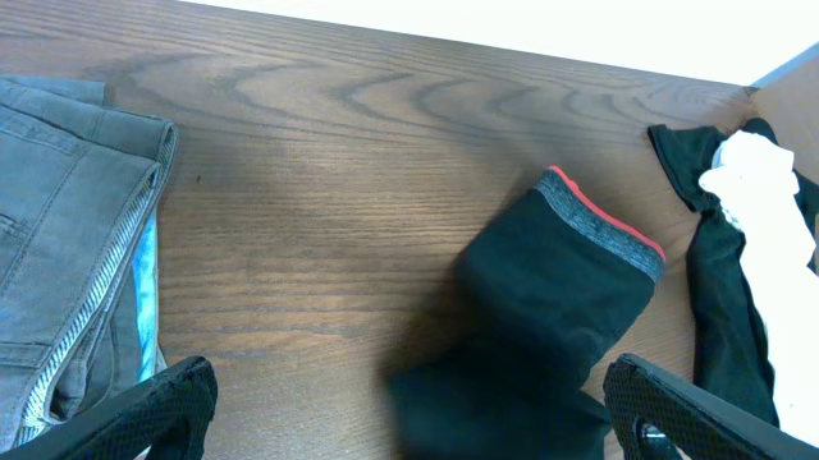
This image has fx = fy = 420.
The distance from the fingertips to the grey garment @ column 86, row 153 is 10.4in.
